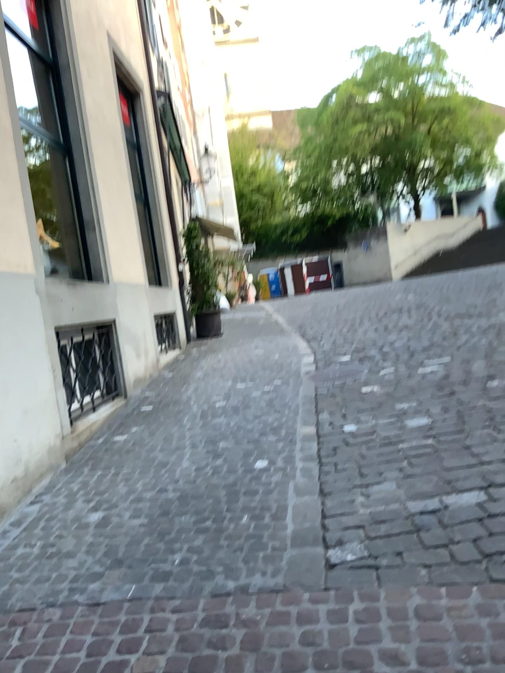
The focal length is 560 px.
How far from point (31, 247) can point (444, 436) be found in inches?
122

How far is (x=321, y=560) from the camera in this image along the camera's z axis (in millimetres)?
2377

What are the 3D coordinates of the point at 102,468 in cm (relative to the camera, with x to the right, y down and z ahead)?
(-105, 98, 394)

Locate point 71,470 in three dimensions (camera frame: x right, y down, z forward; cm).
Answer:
(-128, 101, 397)

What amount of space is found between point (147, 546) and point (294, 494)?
0.83 metres

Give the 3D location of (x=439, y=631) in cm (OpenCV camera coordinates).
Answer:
(62, 100, 185)

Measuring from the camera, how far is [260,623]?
2025mm

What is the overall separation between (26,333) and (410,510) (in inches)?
105

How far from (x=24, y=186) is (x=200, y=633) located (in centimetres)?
328

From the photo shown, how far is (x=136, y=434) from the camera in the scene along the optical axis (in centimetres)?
465

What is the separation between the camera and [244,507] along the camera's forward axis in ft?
9.74

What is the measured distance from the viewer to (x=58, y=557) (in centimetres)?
273

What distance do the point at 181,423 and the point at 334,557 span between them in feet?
8.46

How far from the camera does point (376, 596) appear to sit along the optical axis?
6.77 feet

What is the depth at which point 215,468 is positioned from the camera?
361 centimetres

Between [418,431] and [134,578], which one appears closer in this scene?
[134,578]

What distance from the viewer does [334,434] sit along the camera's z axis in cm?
393

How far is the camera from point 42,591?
2447mm

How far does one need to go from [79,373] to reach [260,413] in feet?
5.18
